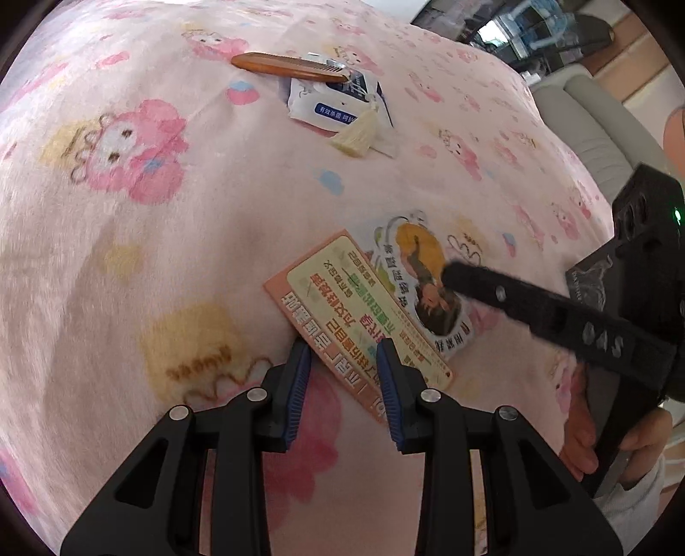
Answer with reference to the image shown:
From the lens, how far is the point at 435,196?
19.7cm

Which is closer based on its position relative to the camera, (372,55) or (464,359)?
(464,359)

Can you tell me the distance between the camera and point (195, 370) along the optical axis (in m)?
0.080

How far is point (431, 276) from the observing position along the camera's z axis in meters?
0.156

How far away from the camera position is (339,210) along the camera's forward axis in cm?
14.4

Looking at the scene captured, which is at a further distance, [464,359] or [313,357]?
[464,359]

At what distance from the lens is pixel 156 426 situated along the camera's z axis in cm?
5.6

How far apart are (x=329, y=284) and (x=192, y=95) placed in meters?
0.159

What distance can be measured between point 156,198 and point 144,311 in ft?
0.173

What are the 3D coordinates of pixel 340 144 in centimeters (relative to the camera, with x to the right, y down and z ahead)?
(-0.1, -9.5, 16.9)

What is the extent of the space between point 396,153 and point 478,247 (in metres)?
0.104

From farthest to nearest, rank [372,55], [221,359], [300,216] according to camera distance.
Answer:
[372,55], [300,216], [221,359]

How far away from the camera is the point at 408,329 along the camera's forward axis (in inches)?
5.28

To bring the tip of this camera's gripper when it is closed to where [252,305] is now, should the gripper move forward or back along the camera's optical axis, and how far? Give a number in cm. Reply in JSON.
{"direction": "back", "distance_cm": 2.9}

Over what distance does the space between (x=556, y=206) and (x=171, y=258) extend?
55.6 centimetres

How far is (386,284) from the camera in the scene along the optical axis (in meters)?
0.139

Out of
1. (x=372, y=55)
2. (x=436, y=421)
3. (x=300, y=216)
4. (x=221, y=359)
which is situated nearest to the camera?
(x=436, y=421)

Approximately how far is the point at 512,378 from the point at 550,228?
307 mm

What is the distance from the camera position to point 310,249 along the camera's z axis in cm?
12.5

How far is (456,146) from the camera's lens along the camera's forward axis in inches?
11.25

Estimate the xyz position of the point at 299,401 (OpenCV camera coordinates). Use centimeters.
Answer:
(-1.4, 4.3, 8.5)

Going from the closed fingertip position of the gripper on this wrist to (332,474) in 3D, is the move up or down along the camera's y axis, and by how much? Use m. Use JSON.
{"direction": "down", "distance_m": 0.047}

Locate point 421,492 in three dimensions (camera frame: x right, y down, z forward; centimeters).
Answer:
(4.1, 10.9, 9.7)

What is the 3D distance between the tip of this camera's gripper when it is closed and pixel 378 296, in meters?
0.032

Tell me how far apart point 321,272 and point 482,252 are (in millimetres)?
149

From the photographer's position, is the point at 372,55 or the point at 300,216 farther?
the point at 372,55

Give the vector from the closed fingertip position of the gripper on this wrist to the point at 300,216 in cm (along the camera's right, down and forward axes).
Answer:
(-2.0, -6.7, 0.0)
